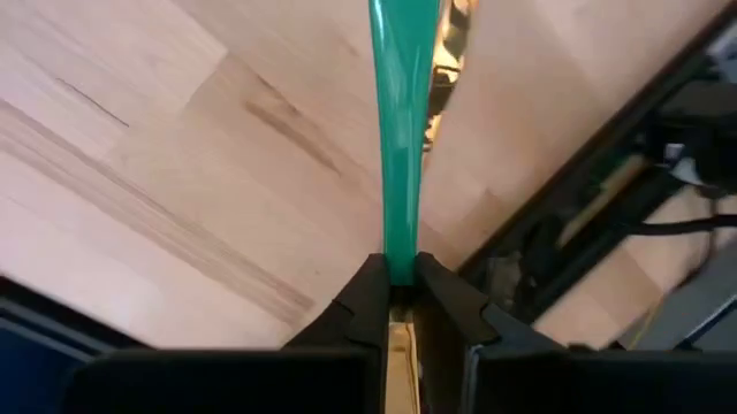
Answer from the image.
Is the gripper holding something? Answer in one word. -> Yes
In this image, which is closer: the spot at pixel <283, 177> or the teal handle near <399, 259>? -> The teal handle near <399, 259>
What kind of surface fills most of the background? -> A light wooden surface
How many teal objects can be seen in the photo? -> There is one teal object.
